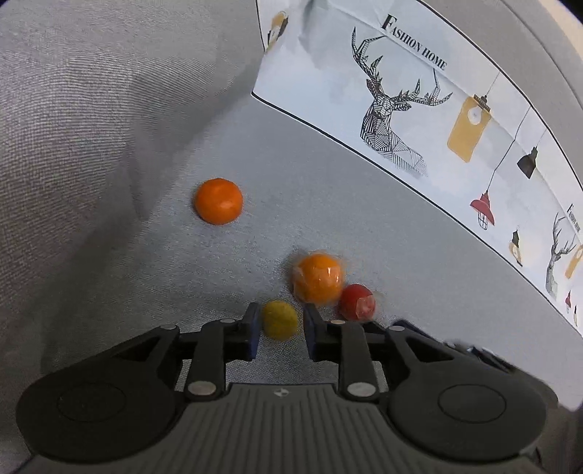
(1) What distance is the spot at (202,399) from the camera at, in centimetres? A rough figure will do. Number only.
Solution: 6
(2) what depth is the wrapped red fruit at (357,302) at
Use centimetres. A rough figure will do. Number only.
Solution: 21
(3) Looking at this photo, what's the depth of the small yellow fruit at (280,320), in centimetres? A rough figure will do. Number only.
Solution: 18
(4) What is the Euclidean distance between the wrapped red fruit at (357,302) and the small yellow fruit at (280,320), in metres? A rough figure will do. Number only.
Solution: 0.07
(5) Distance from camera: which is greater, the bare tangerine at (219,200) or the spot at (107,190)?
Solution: bare tangerine at (219,200)
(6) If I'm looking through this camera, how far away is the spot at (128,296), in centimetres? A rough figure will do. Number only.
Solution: 16
